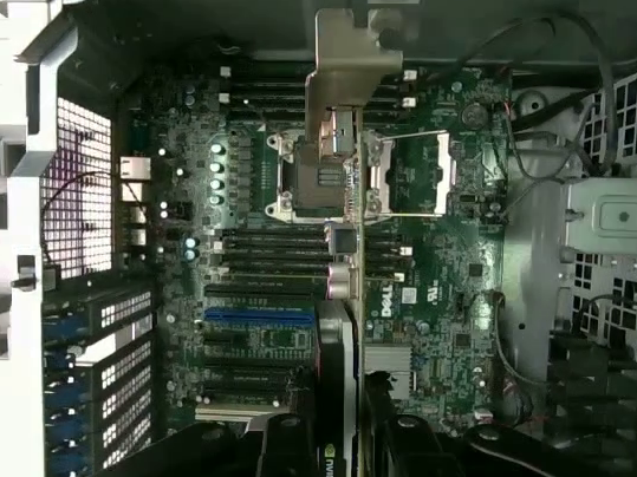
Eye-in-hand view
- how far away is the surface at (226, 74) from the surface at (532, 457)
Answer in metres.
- ~0.340 m
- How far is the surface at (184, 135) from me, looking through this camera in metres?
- ~0.383 m
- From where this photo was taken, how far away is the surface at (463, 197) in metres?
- ~0.365 m
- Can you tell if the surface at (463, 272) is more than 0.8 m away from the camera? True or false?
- false
